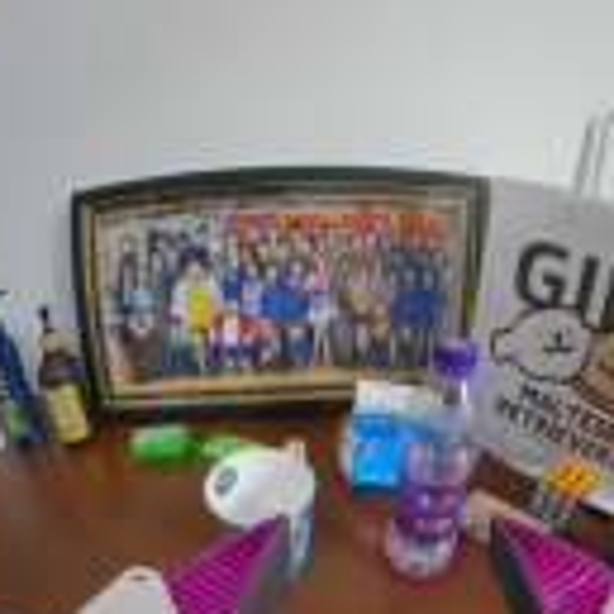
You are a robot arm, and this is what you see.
can see the white gift bag ... Yes.
